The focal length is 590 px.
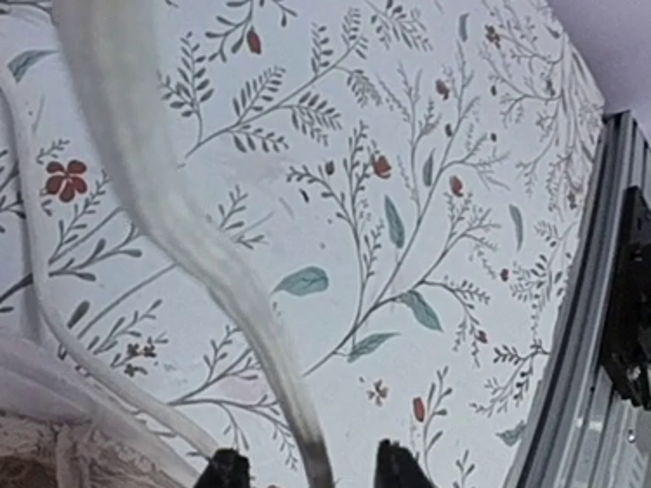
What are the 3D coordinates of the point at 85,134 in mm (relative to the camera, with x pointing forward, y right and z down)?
(174, -76, -33)

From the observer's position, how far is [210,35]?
216 millimetres

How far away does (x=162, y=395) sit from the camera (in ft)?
0.569

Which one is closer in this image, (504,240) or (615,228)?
(504,240)

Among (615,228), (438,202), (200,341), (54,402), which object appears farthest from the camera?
(615,228)

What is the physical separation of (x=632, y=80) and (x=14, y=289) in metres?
0.585

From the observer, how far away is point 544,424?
0.311 meters

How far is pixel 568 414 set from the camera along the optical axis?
1.084 feet

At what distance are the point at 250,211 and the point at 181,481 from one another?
0.354ft

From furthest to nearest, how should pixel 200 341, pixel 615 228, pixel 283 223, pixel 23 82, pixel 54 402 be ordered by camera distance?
pixel 615 228, pixel 283 223, pixel 200 341, pixel 23 82, pixel 54 402

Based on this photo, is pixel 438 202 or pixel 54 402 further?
pixel 438 202

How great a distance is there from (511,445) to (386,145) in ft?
0.544

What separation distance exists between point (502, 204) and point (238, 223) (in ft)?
0.591

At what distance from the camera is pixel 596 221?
0.423 meters

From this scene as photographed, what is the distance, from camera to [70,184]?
6.61 inches

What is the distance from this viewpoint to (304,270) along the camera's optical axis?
222 mm

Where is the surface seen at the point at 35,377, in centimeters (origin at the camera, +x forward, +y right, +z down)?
(10.9, -5.8, 2.9)

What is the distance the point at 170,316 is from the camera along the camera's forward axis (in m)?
0.182

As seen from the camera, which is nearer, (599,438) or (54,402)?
(54,402)

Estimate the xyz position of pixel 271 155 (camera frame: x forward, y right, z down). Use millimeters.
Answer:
(224, -21, -34)

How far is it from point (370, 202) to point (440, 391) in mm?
90

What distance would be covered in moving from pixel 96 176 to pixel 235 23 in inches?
3.65

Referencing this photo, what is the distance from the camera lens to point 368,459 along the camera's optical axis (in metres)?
0.223
